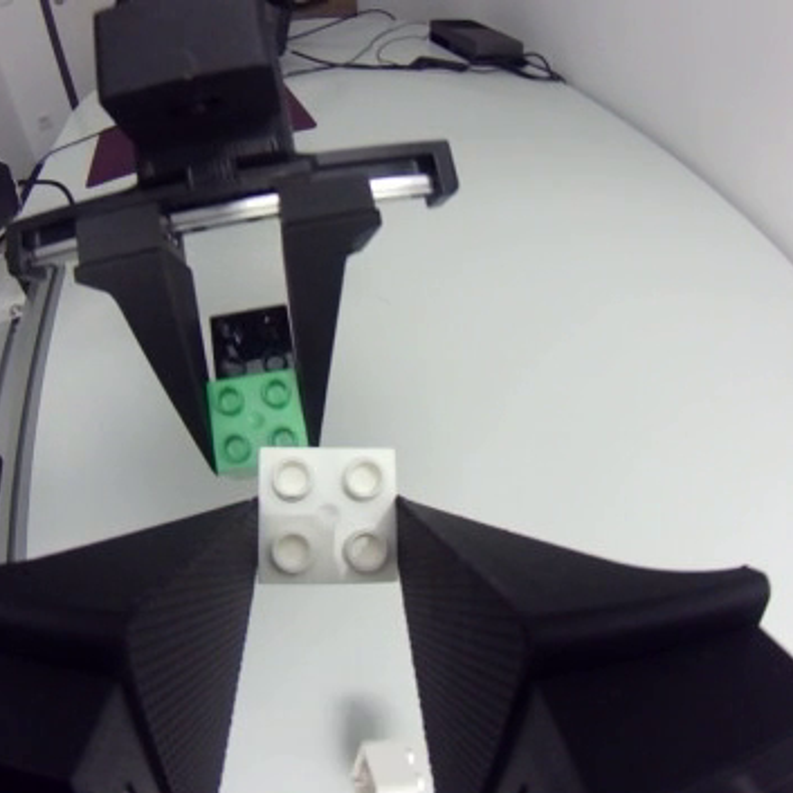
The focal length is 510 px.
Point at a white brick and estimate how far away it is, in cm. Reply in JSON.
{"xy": [329, 511], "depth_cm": 11.3}
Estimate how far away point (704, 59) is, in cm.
47.8
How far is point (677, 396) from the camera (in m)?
0.349
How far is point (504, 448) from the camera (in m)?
0.337
